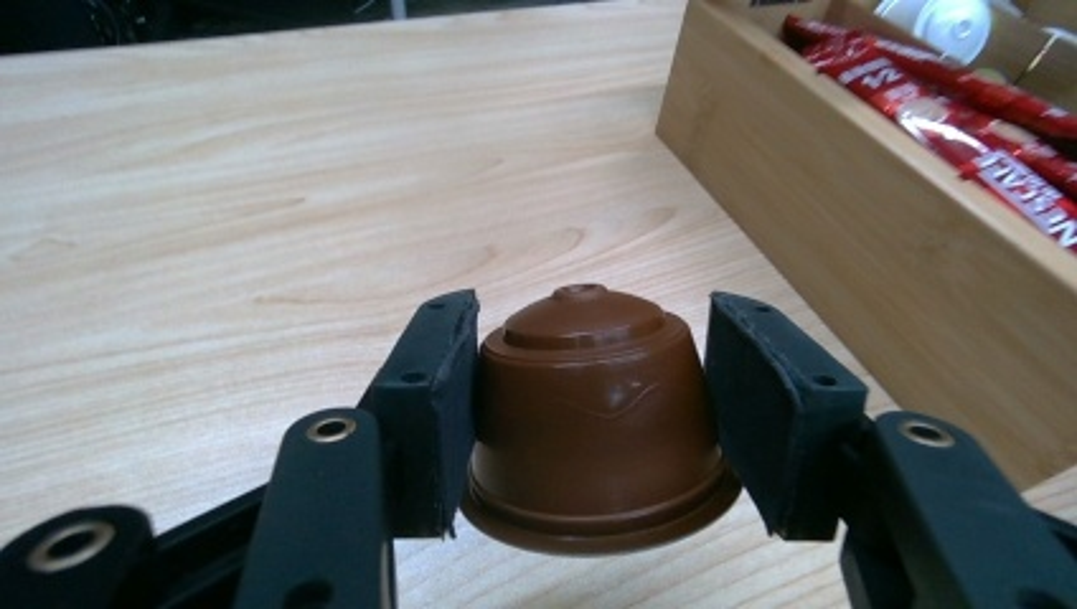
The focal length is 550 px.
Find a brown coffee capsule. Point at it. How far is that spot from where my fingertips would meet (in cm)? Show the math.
Where the fingertips would meet: at (585, 341), depth ~ 11.4 cm
Brown coffee capsule: at (600, 475), depth ~ 7.6 cm
Ahead = object depth - fingertip depth = 7.6 - 11.4 = -3.8 cm
Right of the fingertips ~ -0.1 cm
Down from the fingertips ~ 1.6 cm
Distance = sqrt(ahead**2 + right**2 + down**2) = sqrt((-3.8)**2 + (-0.1)**2 + 1.6**2) = 4.1 cm
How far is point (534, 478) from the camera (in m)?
0.078
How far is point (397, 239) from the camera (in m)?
0.244
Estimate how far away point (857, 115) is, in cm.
19.5
